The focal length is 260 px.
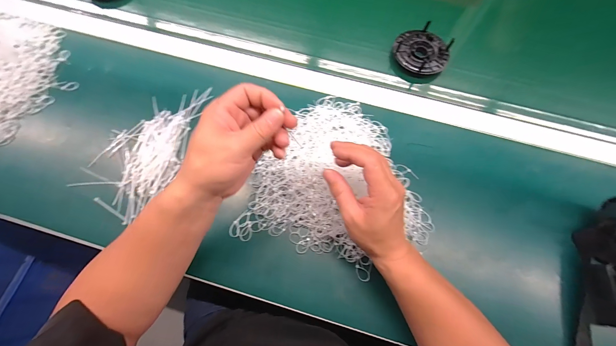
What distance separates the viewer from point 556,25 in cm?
101.5

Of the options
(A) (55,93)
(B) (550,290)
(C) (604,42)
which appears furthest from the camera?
(C) (604,42)

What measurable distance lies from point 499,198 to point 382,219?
0.831 feet

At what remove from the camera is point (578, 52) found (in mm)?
955

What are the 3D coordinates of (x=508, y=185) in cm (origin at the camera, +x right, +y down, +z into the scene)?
(31.5, 2.0, 41.2)

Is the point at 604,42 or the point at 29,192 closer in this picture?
the point at 29,192

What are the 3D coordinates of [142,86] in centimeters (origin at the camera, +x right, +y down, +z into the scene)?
(-29.6, -15.4, 46.9)

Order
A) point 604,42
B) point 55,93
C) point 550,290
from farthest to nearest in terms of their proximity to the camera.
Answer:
point 604,42 → point 55,93 → point 550,290

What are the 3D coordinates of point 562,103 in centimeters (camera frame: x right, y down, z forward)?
(101.1, -27.6, 104.1)

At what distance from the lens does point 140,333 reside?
311 mm

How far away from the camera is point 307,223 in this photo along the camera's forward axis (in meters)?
0.38

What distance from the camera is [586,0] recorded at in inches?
35.57

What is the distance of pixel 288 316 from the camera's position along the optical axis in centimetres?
42.8

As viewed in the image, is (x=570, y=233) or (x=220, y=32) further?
(x=220, y=32)

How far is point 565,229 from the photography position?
1.278ft

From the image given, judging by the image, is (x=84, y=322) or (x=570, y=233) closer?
(x=84, y=322)

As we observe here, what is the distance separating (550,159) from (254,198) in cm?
47.6

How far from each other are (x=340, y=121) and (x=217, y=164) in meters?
0.24

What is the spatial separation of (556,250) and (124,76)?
762 millimetres

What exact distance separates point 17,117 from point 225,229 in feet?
1.35

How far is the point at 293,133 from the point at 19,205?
0.42m

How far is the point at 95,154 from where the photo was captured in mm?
419

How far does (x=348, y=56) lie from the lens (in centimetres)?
52.8
